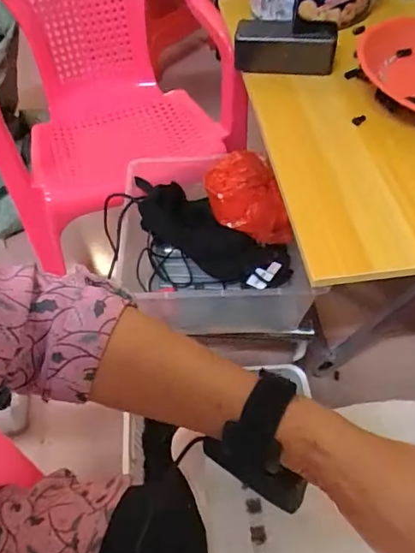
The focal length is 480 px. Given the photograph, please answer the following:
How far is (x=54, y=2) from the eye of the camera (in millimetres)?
865

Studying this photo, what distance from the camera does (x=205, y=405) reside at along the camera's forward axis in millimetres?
289

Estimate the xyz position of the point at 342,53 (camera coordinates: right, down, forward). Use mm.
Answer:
(187, -309, 661)

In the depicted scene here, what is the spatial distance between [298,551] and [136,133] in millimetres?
849

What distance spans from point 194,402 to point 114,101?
2.815 feet

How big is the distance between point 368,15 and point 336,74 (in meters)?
0.150

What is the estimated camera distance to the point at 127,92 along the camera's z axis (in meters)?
0.992

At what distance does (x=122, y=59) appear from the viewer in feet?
3.311

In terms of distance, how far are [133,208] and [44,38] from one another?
421 millimetres

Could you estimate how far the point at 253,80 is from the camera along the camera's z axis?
2.105ft

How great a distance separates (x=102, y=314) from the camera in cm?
30.8

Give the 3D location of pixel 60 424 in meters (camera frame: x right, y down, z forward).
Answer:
(-0.273, 0.273, 0.880)

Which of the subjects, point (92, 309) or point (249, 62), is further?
point (249, 62)

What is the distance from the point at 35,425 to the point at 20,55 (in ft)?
3.095

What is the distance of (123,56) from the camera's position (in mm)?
1008

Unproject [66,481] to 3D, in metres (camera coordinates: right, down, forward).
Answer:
(-0.139, 0.202, 0.470)

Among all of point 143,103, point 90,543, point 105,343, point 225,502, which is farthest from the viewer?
point 143,103

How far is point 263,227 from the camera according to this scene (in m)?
0.766

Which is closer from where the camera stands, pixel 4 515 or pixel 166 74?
pixel 4 515

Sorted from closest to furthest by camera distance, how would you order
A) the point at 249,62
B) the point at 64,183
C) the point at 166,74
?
the point at 249,62 < the point at 64,183 < the point at 166,74

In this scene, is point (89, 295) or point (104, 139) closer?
point (89, 295)

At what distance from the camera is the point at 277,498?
0.327 metres

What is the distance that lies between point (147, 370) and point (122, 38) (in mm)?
918
